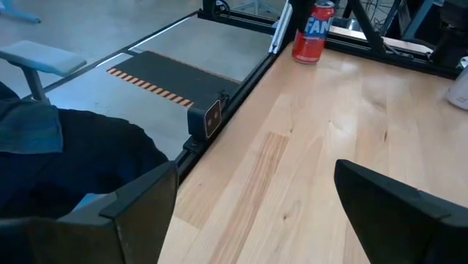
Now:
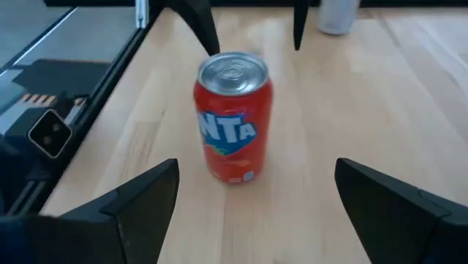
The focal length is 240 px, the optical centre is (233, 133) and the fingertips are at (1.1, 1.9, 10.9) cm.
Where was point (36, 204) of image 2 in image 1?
[186, 170]
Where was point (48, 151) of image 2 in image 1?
[207, 131]
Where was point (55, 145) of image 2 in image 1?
[211, 128]
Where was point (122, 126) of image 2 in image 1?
[255, 130]
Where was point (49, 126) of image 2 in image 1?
[214, 112]
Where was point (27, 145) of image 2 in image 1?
[199, 121]
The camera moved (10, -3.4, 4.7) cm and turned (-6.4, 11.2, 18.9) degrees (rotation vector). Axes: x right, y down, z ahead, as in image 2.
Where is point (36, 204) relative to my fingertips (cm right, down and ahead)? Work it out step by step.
Same point in image 1: (186, 170)
Lens distortion: small
Without the rotation = (186, 170) rotated by (6.4, -11.2, -18.9) degrees = (148, 166)
Shift in x = 148 - 36 = 112 px
Pixels from centre = 148 - 233 = -85 px
Depth = (focal length · move right - pixels from centre · move ahead) / shift = (240 · 10 - (-85) · 4.7) / 112 = (2400 - (-399.5)) / 112 = 2799.5 / 112 = 25.0 cm
Right of the camera ≈ -20.8 cm
Down from the camera ≈ 7.5 cm
Offset = (right, down, depth) - fingertips = (-20.8, 7.5, 25.0) - (1.1, 1.9, 10.9) = (-21.9, 5.6, 14.1) cm
Between the fingers? no
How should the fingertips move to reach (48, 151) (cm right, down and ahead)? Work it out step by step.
Same point in image 1: (207, 131)
Lens distortion: small
Without the rotation = (207, 131) rotated by (6.4, -11.2, -18.9) degrees = (155, 121)
Shift in x = 155 - 48 = 107 px
Pixels from centre = 155 - 233 = -78 px
Depth = (focal length · move right - pixels from centre · move ahead) / shift = (240 · 10 - (-78) · 4.7) / 107 = (2400 - (-366.6)) / 107 = 2766.6 / 107 = 25.9 cm
Right of the camera ≈ -20.2 cm
Down from the camera ≈ 1.9 cm
Offset = (right, down, depth) - fingertips = (-20.2, 1.9, 25.9) - (1.1, 1.9, 10.9) = (-21.3, 0.0, 15.0) cm
Between the fingers? no
